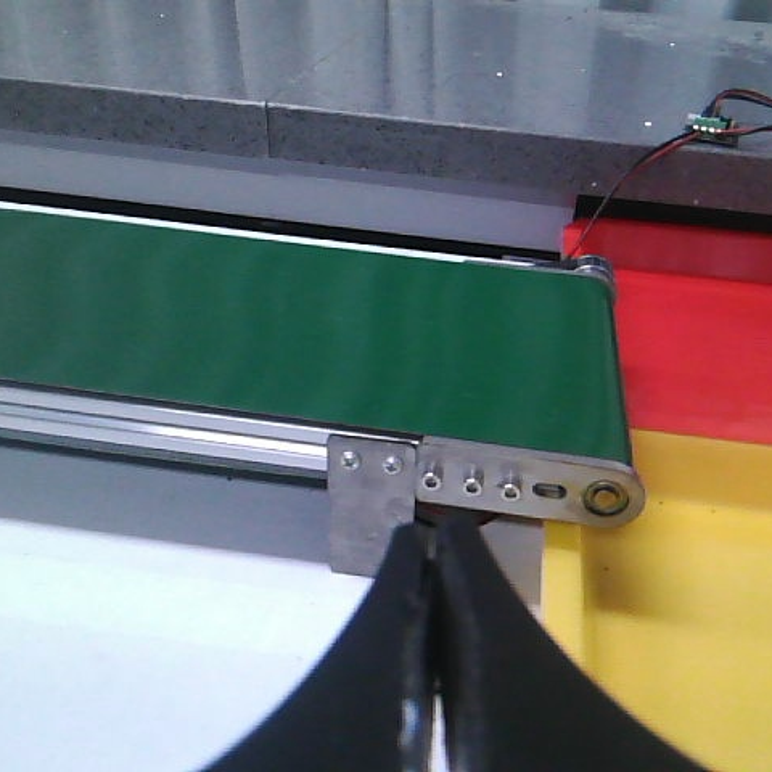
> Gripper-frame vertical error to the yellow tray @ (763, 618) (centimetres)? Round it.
13 centimetres down
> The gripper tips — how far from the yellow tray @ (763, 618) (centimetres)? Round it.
about 24 centimetres
